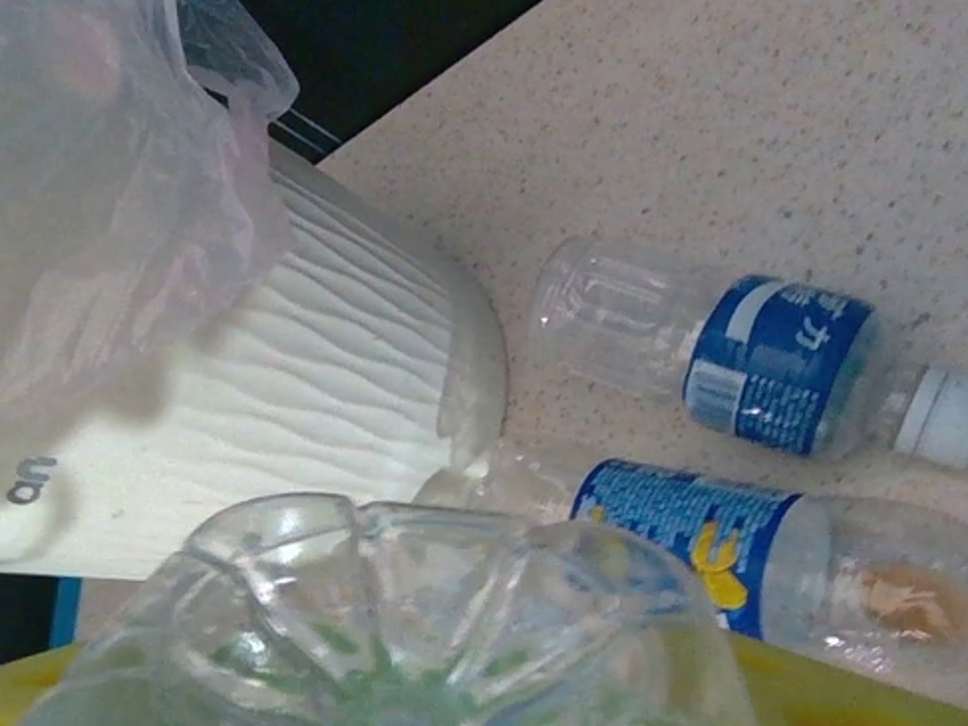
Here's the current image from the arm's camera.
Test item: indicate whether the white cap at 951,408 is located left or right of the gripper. Right.
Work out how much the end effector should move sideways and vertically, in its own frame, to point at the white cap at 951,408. Right by 7.2 inches; down by 1.8 inches.
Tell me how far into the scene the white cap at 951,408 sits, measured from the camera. Around 9.8 inches.
